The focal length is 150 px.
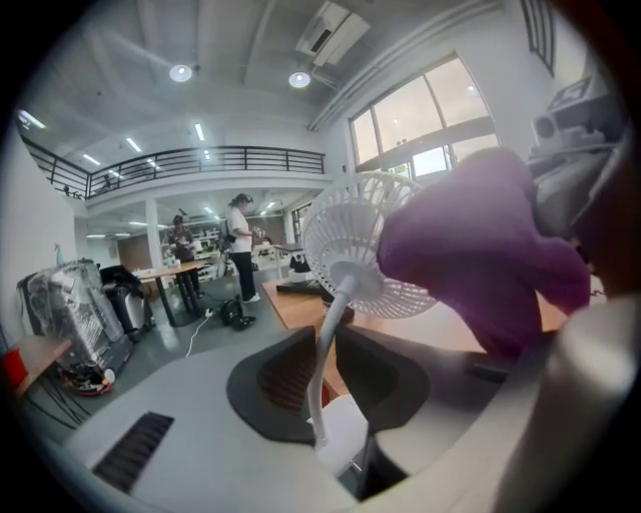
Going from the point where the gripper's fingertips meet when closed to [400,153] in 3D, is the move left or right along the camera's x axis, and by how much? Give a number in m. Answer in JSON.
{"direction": "right", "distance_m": 1.738}

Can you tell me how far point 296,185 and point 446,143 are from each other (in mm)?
3847

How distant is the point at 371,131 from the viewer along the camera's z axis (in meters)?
3.451

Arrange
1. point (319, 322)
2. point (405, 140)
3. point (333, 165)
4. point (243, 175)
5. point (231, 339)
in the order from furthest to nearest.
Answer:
point (333, 165) > point (243, 175) > point (405, 140) > point (231, 339) > point (319, 322)

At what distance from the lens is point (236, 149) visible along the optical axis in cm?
343.9

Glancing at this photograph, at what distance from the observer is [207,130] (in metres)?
3.052

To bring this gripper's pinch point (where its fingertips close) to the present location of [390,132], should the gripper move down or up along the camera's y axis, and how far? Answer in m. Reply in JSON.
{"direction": "up", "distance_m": 3.043}

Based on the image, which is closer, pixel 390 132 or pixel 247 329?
pixel 247 329

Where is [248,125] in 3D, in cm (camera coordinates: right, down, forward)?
(-225.5, -391.4, 351.2)

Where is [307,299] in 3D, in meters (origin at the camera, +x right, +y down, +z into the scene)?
(-0.053, 0.159, 0.519)

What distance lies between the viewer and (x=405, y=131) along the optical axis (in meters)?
2.636

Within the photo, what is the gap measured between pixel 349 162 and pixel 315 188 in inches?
51.65

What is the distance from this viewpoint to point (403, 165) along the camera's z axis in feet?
9.566

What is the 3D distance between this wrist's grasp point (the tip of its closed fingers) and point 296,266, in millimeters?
588

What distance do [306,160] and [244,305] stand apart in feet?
15.171

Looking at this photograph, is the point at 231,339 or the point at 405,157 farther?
the point at 405,157

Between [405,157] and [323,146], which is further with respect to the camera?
[323,146]

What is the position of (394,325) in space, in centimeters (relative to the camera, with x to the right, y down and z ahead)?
(16.7, 16.7, 31.8)

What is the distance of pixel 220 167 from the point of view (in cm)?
332.4

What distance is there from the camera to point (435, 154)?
2280 millimetres

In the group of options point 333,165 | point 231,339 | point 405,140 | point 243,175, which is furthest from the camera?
point 333,165

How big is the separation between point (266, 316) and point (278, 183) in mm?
3587

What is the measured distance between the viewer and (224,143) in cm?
333.2

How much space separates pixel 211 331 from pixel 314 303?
1.742 meters

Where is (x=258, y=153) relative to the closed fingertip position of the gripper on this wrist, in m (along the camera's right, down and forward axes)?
(-1.880, -2.988, 3.650)

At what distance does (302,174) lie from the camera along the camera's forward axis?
4.262m

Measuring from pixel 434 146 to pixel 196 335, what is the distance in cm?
481.5
